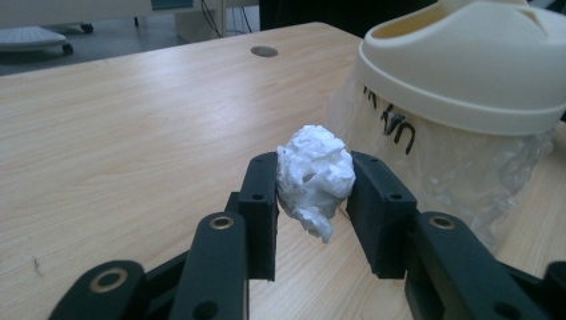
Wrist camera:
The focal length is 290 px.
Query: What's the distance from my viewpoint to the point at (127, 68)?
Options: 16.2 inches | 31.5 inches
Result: 16.2 inches
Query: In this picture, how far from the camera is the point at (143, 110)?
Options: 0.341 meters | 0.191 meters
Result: 0.341 meters
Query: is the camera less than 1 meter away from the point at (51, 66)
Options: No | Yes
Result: No
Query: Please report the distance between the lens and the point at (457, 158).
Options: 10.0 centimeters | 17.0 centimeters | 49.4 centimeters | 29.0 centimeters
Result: 17.0 centimeters
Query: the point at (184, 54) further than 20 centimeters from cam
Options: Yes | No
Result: Yes
